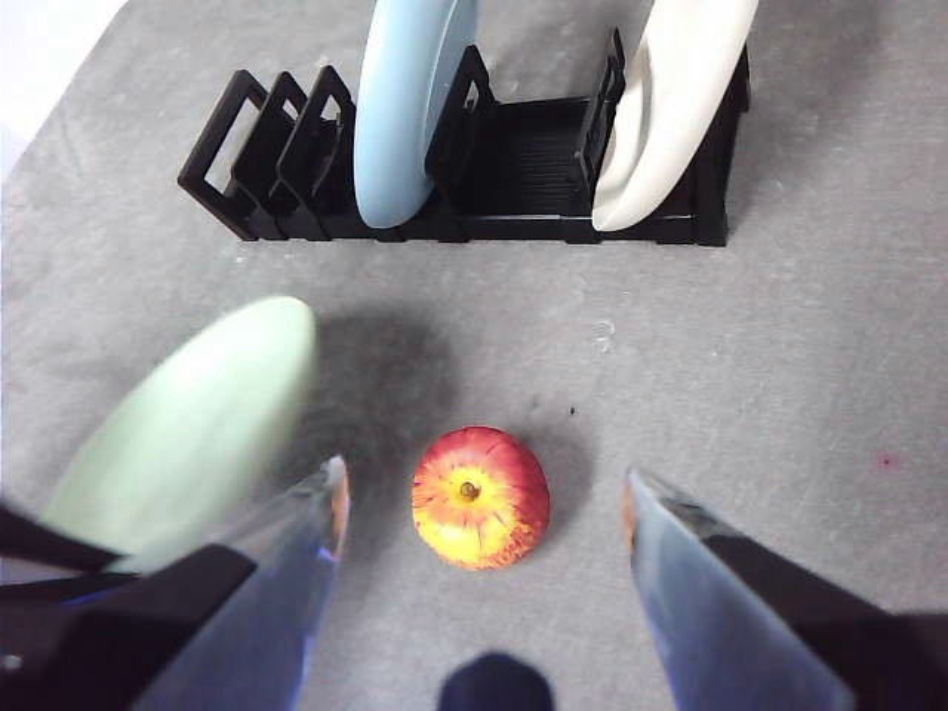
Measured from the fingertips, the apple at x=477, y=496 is 199 mm away.
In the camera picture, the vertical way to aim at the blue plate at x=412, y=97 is up.
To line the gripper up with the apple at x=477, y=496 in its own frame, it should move 3 mm left and 112 mm down.
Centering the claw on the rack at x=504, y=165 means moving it 15 mm right and 24 mm up.
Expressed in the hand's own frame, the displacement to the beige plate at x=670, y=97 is 78 mm right, 71 mm up and 187 mm forward.
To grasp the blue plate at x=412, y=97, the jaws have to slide left.
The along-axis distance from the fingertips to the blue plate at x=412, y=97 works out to 263 mm.
